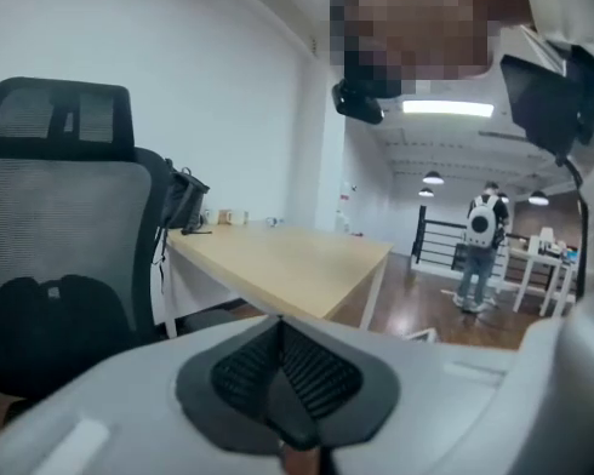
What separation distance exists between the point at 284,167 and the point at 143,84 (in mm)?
1089

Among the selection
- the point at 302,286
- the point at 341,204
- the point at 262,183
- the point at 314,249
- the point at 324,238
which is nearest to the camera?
the point at 302,286

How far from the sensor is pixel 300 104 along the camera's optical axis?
1.401 m

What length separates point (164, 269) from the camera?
746mm

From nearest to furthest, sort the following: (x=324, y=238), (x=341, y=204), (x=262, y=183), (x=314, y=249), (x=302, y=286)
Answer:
(x=302, y=286) < (x=314, y=249) < (x=324, y=238) < (x=262, y=183) < (x=341, y=204)

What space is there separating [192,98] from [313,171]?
3.458 ft

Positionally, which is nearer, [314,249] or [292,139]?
[314,249]

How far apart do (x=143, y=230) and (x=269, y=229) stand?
66.6cm

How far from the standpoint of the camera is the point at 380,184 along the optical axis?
12.954ft

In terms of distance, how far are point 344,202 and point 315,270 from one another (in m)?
2.195

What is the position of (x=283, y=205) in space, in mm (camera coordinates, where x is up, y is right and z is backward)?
(264, -112, -1481)

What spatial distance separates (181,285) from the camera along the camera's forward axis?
0.893 m

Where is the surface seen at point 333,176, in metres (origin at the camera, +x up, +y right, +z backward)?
(0.579, 0.361, -1.693)

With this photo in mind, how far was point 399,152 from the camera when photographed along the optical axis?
392.4 cm

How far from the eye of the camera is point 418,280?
2.614 metres

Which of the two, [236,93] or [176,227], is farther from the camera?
[236,93]

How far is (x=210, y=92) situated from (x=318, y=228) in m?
1.293

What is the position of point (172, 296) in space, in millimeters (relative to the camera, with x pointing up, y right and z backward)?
(-343, -685, -860)

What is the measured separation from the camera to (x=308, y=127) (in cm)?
146.2

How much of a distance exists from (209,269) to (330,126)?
1.609 metres

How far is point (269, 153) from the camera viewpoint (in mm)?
1239

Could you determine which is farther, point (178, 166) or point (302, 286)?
point (178, 166)

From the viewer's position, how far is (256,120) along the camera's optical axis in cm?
107.8
